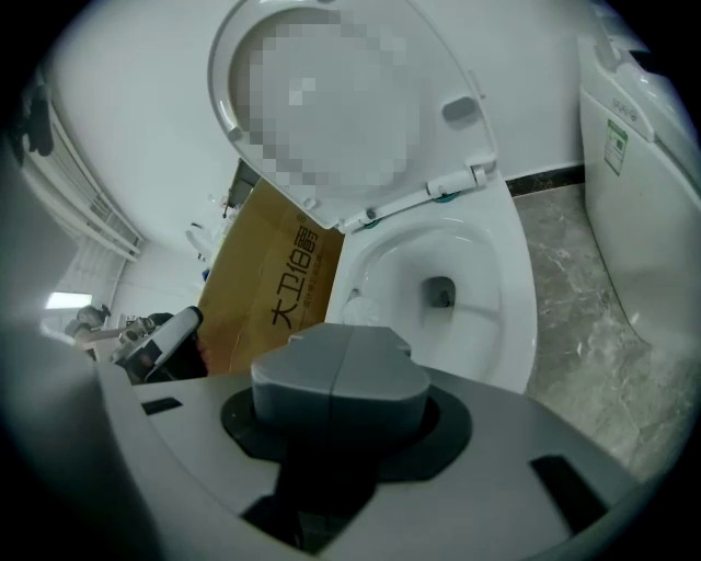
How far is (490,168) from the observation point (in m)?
0.160

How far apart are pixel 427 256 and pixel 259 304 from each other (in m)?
0.451

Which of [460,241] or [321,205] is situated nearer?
[460,241]

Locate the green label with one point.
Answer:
(617, 144)

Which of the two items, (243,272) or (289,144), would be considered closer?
(289,144)

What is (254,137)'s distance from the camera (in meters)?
0.207

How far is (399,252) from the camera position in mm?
372

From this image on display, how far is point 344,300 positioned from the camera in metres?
0.357

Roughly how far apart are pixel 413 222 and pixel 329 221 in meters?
0.188

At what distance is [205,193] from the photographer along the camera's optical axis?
2.241 feet

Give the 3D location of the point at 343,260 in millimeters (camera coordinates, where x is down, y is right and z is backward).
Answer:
(-43, -17, -394)

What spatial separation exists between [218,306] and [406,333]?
46.6cm

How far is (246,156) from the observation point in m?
0.243

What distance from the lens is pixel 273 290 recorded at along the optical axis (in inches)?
17.96

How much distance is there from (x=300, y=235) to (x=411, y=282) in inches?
14.88

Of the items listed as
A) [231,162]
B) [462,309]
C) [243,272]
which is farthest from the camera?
[231,162]

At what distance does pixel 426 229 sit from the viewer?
0.932 ft

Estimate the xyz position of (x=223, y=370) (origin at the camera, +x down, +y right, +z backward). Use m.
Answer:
(0.238, -0.324, -0.331)
